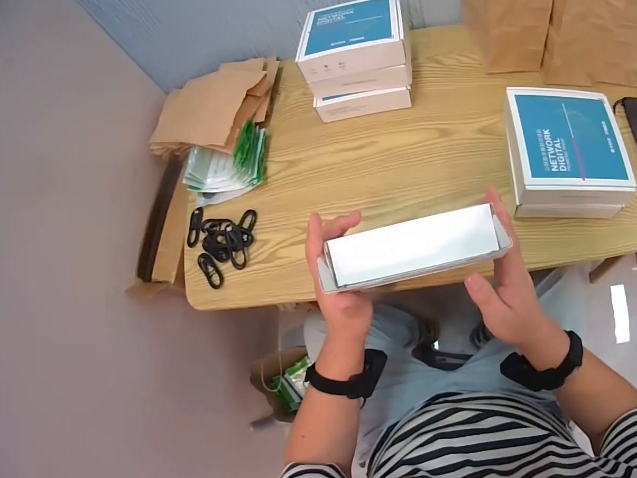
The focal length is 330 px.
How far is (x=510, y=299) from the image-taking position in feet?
0.902

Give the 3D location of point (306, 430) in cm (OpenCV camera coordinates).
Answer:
(-2.7, 24.4, 36.8)

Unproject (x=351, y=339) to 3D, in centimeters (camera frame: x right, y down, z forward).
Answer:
(3.3, 11.1, 34.5)

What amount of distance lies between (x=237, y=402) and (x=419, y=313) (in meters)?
0.709

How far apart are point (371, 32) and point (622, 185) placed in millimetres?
445

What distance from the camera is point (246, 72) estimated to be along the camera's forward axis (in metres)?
0.707

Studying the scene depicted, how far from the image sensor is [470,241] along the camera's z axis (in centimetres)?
28.7

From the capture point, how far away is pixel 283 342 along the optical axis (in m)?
1.330

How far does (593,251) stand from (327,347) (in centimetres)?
42.7

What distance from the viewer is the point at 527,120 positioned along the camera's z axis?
35.8 cm

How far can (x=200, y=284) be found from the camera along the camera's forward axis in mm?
603

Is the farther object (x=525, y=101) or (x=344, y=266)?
(x=525, y=101)

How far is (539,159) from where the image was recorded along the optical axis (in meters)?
0.338

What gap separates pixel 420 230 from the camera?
0.302m

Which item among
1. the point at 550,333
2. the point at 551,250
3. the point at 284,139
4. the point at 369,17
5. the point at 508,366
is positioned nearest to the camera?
the point at 550,333

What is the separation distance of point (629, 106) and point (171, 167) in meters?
1.025

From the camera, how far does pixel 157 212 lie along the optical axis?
2.419 feet

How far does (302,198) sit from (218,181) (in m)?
0.197

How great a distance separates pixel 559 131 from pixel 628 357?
120.1cm

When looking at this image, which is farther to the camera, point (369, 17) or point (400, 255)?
point (369, 17)

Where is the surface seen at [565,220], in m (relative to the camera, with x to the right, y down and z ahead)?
(0.366, -0.034, 0.384)

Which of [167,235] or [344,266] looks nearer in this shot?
[344,266]

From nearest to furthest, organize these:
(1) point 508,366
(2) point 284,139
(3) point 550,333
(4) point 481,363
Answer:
(3) point 550,333
(1) point 508,366
(4) point 481,363
(2) point 284,139
